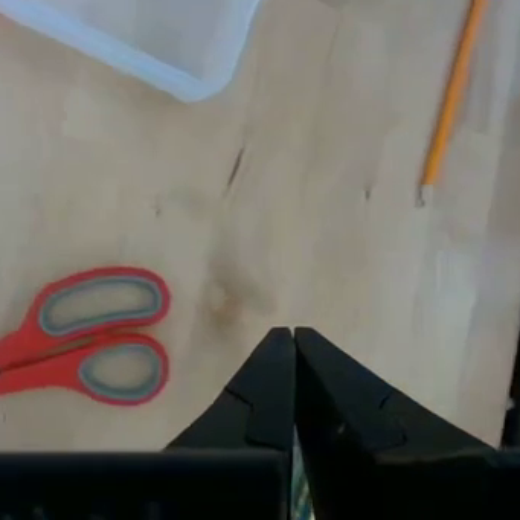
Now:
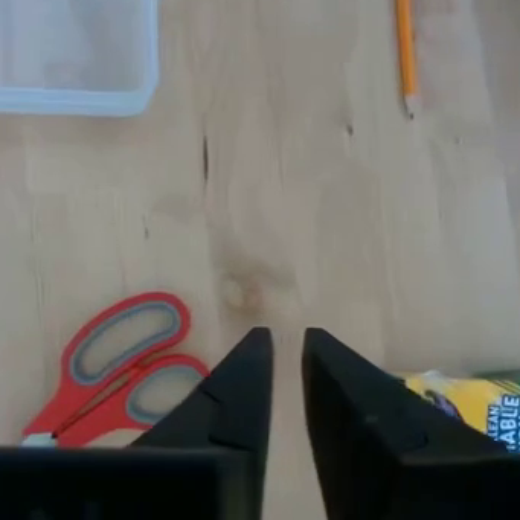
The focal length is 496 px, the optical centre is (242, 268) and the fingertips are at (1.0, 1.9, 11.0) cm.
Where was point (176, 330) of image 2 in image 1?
[152, 313]
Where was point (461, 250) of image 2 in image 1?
[420, 336]
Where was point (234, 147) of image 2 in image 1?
[264, 168]
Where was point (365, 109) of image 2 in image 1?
[386, 182]
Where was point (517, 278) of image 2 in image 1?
[456, 375]
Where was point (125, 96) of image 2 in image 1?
[190, 80]
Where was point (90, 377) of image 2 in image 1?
[54, 328]
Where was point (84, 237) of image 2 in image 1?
[99, 193]
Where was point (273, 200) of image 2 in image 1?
[281, 229]
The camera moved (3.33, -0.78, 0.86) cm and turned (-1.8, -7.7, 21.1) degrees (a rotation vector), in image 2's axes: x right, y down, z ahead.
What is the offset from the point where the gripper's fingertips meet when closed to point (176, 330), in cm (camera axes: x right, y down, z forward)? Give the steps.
Same point in image 1: (152, 313)
Lens distortion: small
With the camera's turn undone = (152, 313) rotated by (1.8, 7.7, -21.1) degrees = (237, 314)
Parallax in x = 237 - 176 = 61 px
Pixels from centre = 237 - 242 = -5 px
Depth = (focal length * move right - pixels from centre * move ahead) / parallax = (496 * 3.33 - (-5) * 0.86) / 61 = (1651.68 - (-4.3)) / 61 = 1655.98 / 61 = 27.1 cm
Right of the camera = (x - centre x) * depth / focal length = (176 - 242) * 27.1 / 496 = -3.6 cm
Down from the camera = (y - centre y) * depth / focal length = (330 - 268) * 27.1 / 496 = 3.4 cm
From the fingertips = (right, down, depth) - fingertips = (-3.6, 3.4, 27.1) - (1.0, 1.9, 11.0) = (-4.6, 1.5, 16.1) cm
Between the fingers? no
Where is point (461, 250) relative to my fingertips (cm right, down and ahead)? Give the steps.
Same point in image 1: (420, 336)
Lens distortion: small
With the camera's turn undone = (420, 336) rotated by (1.8, 7.7, -21.1) degrees = (509, 239)
Parallax in x = 509 - 461 = 48 px
Pixels from centre = 509 - 242 = 267 px
Depth = (focal length * move right - pixels from centre * move ahead) / parallax = (496 * 3.33 - 267 * 0.86) / 48 = (1651.68 - 229.62) / 48 = 1422.06 / 48 = 29.6 cm
Right of the camera = (x - centre x) * depth / focal length = (461 - 242) * 29.6 / 496 = 13.1 cm
Down from the camera = (y - centre y) * depth / focal length = (250 - 268) * 29.6 / 496 = -1.1 cm
From the fingertips = (right, down, depth) - fingertips = (13.1, -1.1, 29.6) - (1.0, 1.9, 11.0) = (12.1, -3.0, 18.6) cm
Between the fingers? no
